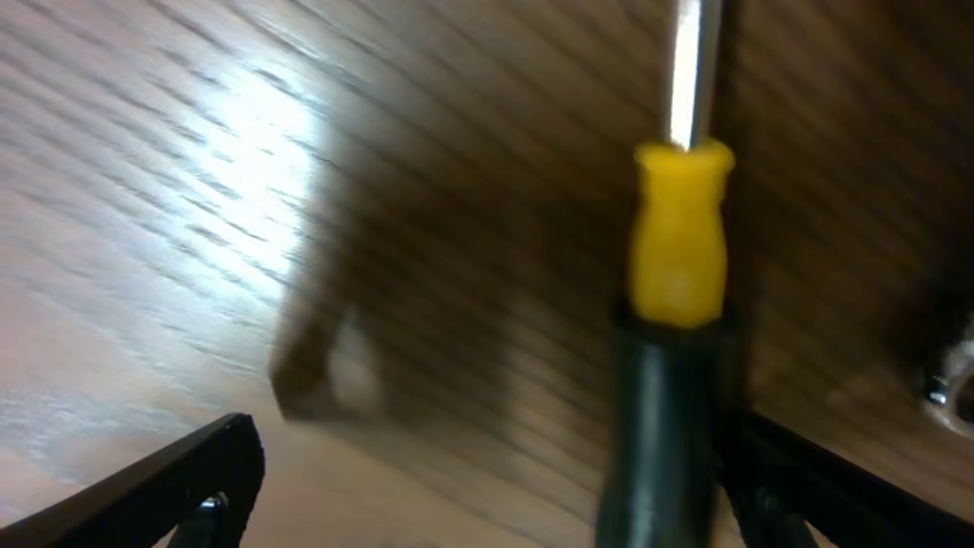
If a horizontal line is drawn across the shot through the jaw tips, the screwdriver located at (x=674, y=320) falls above it.
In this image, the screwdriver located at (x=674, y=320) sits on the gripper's right.
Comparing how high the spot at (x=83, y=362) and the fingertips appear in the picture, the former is higher.
